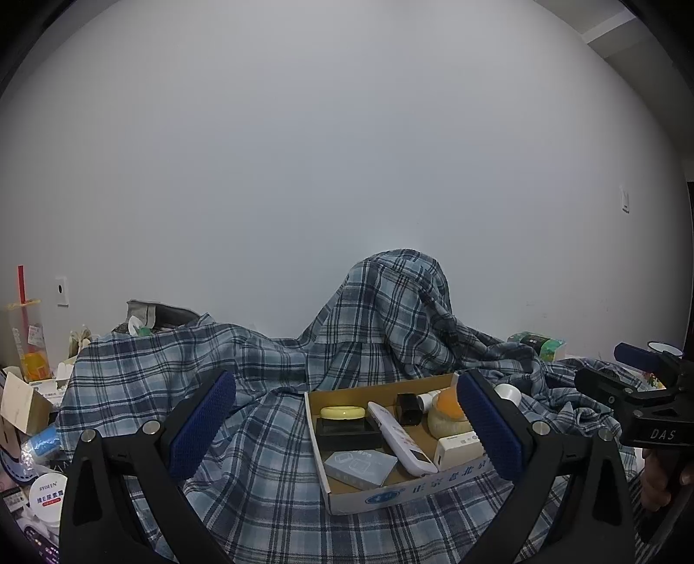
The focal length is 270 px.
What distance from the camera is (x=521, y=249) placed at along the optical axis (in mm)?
578

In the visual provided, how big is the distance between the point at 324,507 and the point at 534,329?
0.703m

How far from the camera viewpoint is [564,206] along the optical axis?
57.8 centimetres

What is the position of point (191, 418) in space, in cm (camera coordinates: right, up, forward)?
(-5.0, -4.1, 6.9)

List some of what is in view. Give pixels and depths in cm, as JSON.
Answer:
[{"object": "white remote", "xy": [401, 438], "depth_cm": 25.4}]

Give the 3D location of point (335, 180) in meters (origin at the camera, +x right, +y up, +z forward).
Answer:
(-0.022, 0.229, 0.512)

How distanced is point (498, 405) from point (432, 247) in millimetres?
512

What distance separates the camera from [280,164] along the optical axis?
0.495m

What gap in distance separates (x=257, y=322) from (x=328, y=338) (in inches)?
8.61

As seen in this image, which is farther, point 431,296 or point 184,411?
point 431,296

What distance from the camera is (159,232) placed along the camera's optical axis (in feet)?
1.578

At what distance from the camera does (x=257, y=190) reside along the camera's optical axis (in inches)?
19.58

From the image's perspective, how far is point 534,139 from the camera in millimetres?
540

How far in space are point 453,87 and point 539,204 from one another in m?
0.393

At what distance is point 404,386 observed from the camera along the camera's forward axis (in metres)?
0.370

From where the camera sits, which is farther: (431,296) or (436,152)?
(436,152)

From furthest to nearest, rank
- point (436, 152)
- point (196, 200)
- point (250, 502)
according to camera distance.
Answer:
point (436, 152)
point (196, 200)
point (250, 502)

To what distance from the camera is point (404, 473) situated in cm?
22.8
